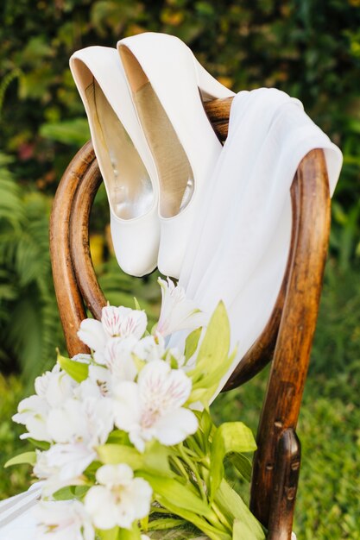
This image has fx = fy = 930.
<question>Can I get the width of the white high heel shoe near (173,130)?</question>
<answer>~2.6 in</answer>
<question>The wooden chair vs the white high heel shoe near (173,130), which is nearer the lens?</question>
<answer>the wooden chair</answer>
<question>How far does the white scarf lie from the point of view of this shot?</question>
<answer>~33.0 in</answer>
